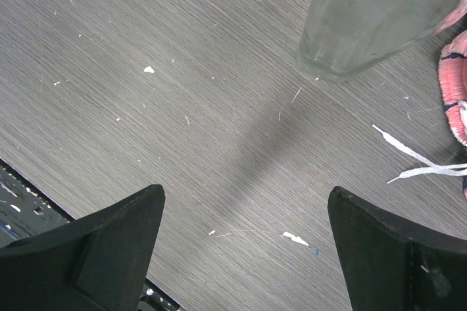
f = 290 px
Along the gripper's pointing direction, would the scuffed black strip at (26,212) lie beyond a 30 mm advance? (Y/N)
Y

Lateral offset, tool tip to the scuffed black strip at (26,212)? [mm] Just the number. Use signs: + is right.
-259

